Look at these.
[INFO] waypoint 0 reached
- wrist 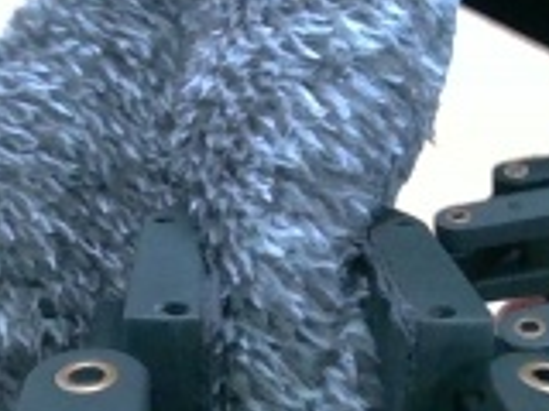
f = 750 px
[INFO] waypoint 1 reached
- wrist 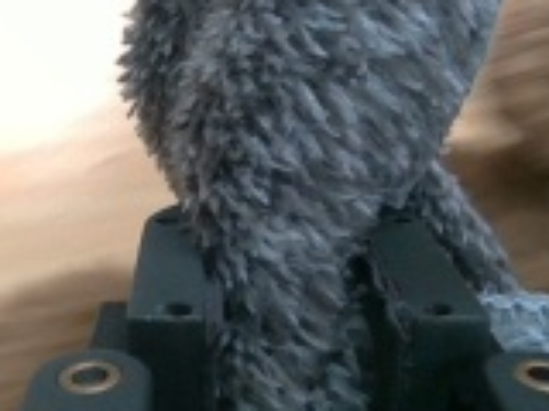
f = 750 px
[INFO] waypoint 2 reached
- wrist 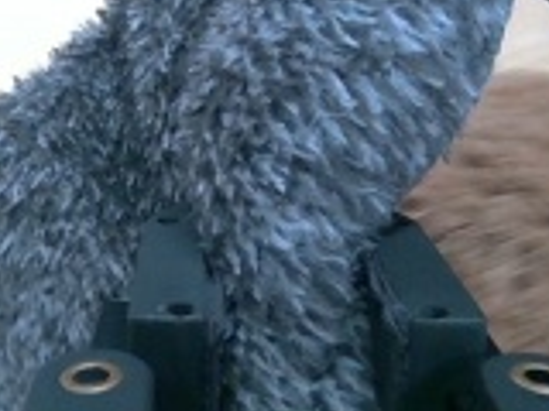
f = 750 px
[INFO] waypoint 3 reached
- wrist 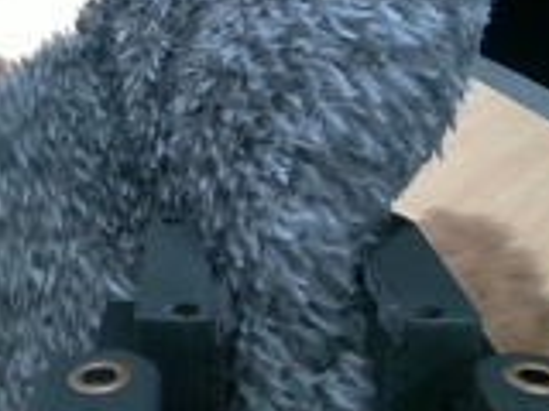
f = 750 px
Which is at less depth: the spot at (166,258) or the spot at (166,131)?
The spot at (166,258).

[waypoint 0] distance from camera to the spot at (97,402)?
2.7 inches.

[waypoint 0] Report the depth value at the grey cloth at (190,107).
4.2 inches.

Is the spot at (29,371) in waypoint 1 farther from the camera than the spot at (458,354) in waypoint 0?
Yep.

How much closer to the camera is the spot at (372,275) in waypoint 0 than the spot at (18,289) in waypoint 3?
0.9 inches.

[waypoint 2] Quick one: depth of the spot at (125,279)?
4.4 inches.

